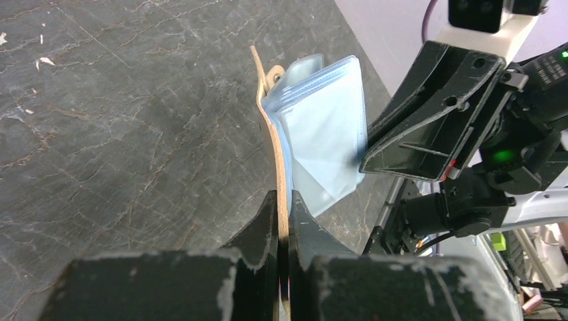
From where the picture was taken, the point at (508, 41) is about 0.20 m away.
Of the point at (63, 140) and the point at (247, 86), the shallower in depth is the point at (63, 140).
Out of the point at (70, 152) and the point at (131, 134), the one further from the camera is the point at (131, 134).
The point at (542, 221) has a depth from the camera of 0.38 m.
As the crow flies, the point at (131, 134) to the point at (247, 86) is 0.15 m.
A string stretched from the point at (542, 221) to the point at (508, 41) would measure 0.30 m.
